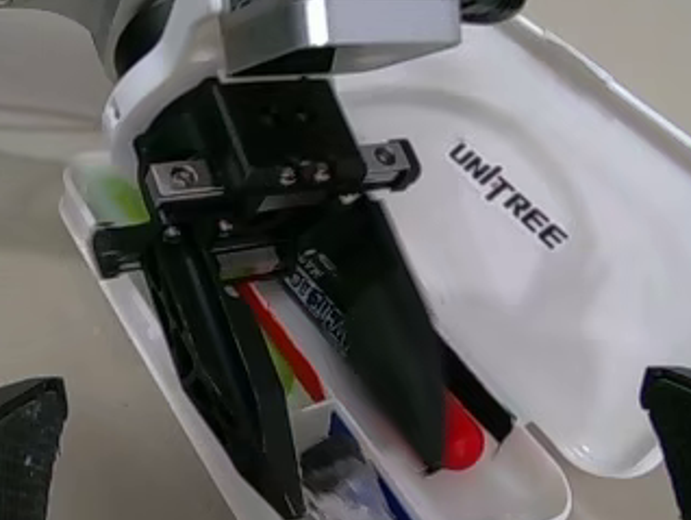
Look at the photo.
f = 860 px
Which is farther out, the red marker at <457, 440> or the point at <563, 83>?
The point at <563, 83>.

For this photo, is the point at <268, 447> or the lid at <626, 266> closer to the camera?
The point at <268, 447>.

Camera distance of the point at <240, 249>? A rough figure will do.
Approximately 22 centimeters.

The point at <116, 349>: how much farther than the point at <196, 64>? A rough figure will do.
Approximately 7 centimeters.

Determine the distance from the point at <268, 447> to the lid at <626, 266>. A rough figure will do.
Approximately 13 centimeters.

